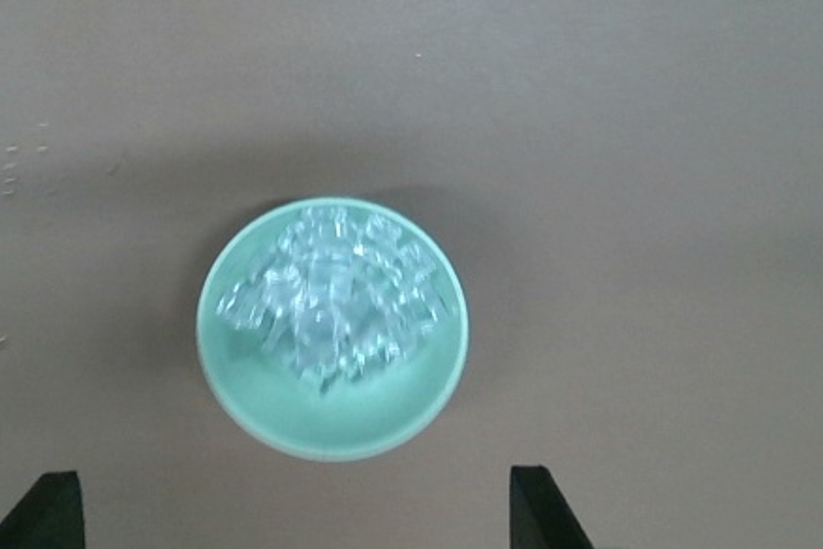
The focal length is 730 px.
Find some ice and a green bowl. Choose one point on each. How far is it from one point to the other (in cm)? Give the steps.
Ice: at (342, 299), depth: about 37.9 cm
Green bowl: at (363, 420), depth: about 38.3 cm
Offset across the image: about 6.5 cm
Depth offset = 38.3 - 37.9 = 0.4 cm
Straight-line distance = sqrt(offset across the image^2 + depth offset^2) = sqrt(6.5^2 + 0.4^2) = 6.5 cm
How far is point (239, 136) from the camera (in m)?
0.396
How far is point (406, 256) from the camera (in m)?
0.367
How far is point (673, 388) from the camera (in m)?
0.413
